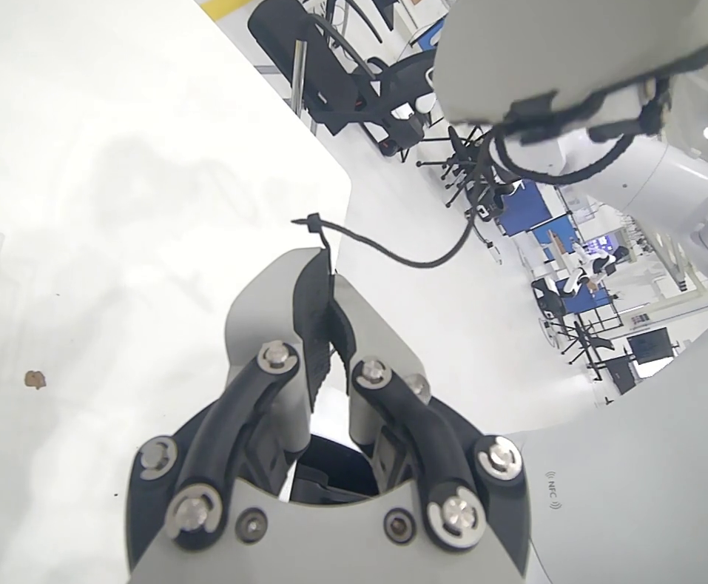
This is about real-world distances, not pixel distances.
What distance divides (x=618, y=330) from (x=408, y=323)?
14.432ft

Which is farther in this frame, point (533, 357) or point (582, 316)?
point (582, 316)

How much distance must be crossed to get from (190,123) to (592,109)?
453 mm

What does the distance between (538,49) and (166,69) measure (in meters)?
0.486

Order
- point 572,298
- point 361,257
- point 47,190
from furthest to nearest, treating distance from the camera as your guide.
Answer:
point 572,298
point 361,257
point 47,190

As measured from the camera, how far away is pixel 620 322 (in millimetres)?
5134

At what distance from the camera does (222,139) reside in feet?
1.456

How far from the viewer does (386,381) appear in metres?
0.087

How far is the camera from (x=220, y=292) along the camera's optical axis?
0.359m

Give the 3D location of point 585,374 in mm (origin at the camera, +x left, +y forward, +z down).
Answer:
(-3424, 5443, 1230)

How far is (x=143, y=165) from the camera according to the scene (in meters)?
0.337

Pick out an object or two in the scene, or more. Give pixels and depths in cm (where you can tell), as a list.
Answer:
- black zip tie [379, 247]
- table [66, 71]: 29.8 cm

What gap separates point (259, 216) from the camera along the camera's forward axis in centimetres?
45.1

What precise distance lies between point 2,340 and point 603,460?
20.44 inches

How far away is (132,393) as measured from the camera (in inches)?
10.28

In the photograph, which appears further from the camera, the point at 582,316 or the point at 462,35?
the point at 582,316

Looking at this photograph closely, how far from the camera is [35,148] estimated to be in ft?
0.847

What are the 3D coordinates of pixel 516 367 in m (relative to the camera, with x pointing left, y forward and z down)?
(-1.554, 3.533, 0.725)
